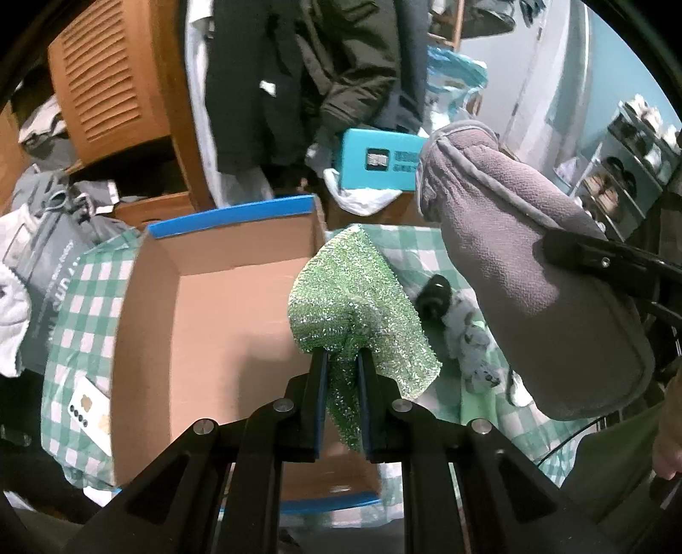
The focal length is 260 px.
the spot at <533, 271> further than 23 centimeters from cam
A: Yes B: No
B

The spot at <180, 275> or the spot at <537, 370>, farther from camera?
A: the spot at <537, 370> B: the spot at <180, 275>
B

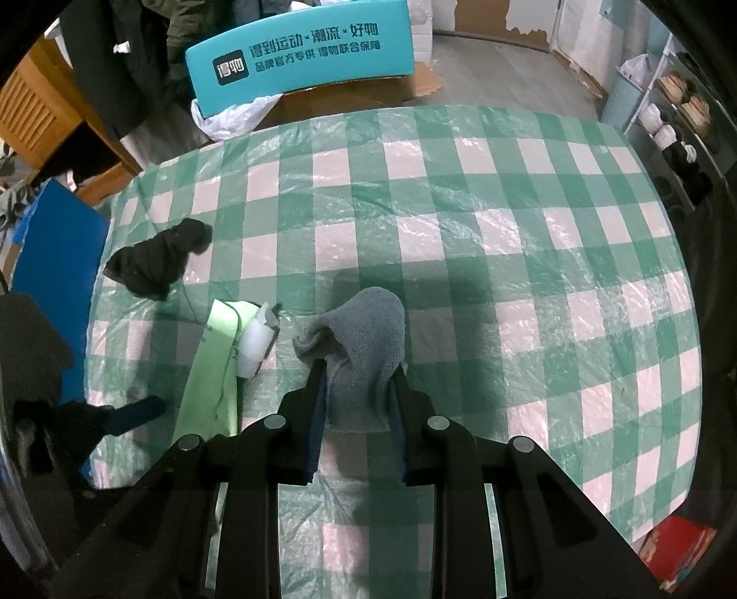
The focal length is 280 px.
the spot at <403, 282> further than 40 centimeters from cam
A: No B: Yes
A

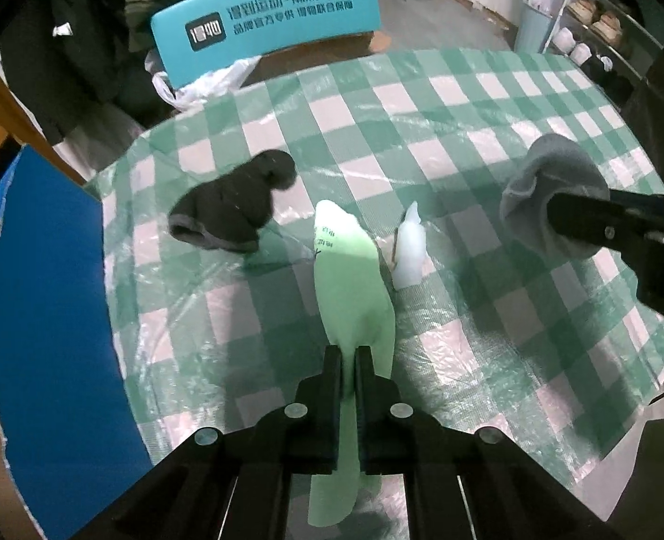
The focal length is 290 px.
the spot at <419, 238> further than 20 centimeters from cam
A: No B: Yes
A

